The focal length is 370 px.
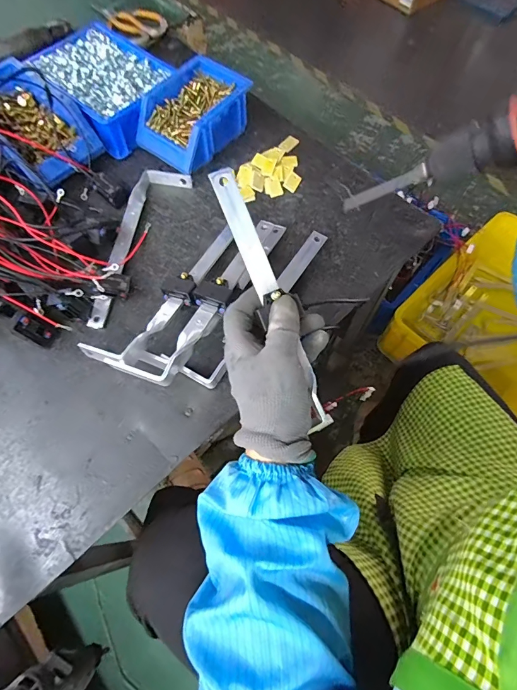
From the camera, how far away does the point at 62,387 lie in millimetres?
422

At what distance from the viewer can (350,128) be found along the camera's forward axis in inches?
68.48

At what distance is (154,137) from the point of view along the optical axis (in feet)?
1.731

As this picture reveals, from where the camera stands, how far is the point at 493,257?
4.351ft

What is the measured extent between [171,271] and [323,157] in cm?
29.7

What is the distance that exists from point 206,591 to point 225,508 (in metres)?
0.075

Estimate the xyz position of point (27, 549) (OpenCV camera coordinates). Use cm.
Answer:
(-22.0, 19.5, 35.2)

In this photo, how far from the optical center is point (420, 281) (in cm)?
118.2

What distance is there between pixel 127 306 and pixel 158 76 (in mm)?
361

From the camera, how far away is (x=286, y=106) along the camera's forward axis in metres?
1.901

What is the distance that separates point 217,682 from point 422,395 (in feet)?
1.810

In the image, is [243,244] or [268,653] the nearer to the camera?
[268,653]

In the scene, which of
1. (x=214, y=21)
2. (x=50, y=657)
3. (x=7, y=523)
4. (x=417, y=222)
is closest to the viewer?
(x=50, y=657)

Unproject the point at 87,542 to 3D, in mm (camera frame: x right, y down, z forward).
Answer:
(-164, 190, 355)

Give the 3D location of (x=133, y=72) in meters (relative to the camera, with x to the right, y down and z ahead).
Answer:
(-0.188, -0.411, 0.556)

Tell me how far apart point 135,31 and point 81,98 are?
0.257 m

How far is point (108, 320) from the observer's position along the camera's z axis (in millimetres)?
455

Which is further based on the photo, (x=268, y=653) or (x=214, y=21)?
(x=214, y=21)

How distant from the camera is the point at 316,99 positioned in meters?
1.842

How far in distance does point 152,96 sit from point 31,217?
244 mm

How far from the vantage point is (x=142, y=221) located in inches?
20.13

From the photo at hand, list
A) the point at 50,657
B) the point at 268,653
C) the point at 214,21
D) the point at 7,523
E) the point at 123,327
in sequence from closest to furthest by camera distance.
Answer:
1. the point at 268,653
2. the point at 50,657
3. the point at 7,523
4. the point at 123,327
5. the point at 214,21
